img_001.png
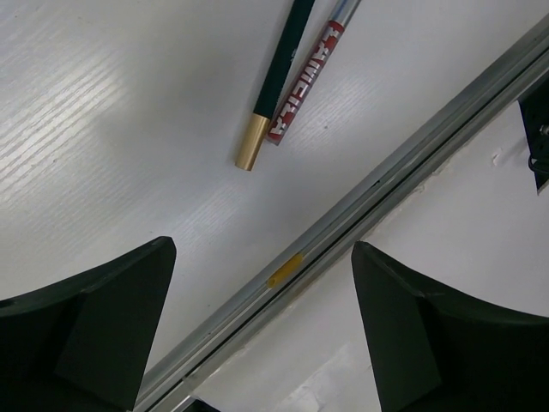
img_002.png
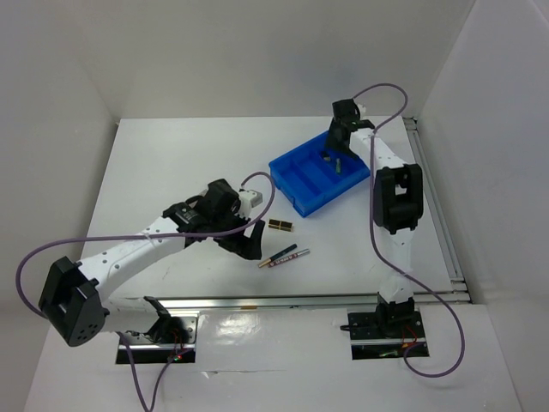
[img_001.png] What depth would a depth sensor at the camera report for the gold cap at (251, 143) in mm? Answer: 235 mm
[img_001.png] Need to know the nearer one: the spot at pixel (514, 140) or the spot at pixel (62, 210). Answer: The spot at pixel (62, 210)
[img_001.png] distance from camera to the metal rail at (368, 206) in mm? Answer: 304 mm
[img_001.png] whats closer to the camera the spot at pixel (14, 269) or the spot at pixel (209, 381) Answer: The spot at pixel (14, 269)
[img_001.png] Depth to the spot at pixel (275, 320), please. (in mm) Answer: 303 mm
